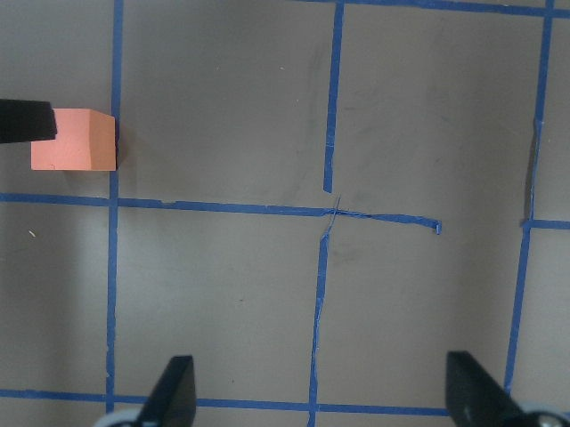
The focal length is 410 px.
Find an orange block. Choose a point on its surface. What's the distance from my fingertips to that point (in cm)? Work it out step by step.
Where the fingertips would meet: at (317, 363), depth ≈ 16.0 cm
Orange block: at (82, 146), depth ≈ 41.1 cm
Forward = object depth − fingertip depth = 41.1 − 16.0 = 25.1 cm
Right of the fingertips ≈ -21.5 cm
Down from the fingertips ≈ -12.6 cm
Distance = √(forward² + right² + down²) = √(25.1² + (-21.5)² + (-12.6)²) = 35.4 cm
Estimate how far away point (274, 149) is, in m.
0.474
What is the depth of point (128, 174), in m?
0.474
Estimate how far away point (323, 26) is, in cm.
46.1
